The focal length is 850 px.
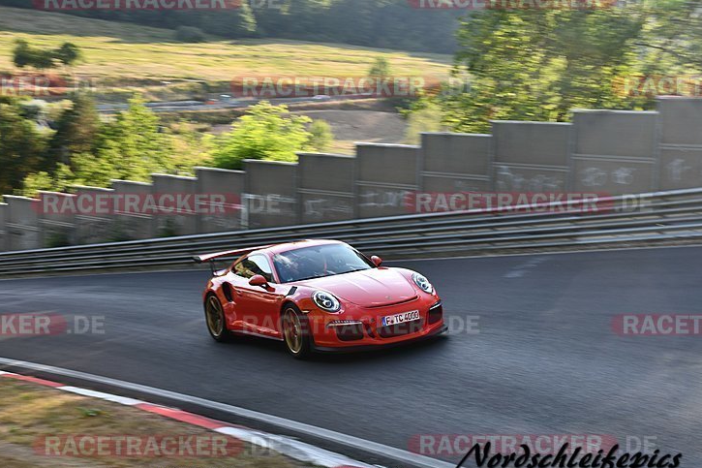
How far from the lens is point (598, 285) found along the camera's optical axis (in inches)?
474

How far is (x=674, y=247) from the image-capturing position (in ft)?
45.0

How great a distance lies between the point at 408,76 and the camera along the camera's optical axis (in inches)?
2786

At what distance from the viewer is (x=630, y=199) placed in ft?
46.9

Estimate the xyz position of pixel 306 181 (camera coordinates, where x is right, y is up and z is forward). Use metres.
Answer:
(-1.13, 1.33, 21.54)

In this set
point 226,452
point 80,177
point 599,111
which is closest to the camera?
point 226,452

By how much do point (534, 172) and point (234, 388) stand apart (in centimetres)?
947

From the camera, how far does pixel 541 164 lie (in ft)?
54.4

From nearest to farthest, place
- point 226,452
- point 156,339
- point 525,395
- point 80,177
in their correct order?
point 226,452 → point 525,395 → point 156,339 → point 80,177

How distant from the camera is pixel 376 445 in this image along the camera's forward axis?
21.7ft

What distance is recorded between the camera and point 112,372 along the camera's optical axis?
1069cm

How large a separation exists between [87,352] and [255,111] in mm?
17256

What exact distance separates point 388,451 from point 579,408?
1702mm

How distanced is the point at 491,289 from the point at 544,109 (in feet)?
46.6

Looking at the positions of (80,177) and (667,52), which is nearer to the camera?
(667,52)

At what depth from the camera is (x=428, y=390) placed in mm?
8006

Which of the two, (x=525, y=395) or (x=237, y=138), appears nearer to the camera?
(x=525, y=395)

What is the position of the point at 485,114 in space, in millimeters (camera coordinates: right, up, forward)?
(4274, 3782, 26880)

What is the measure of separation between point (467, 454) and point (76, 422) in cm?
373

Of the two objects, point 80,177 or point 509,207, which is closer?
point 509,207

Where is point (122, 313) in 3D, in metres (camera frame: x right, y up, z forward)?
(-4.17, -1.45, 15.51)

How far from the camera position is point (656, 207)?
14.2m

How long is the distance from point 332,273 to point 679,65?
56.3ft
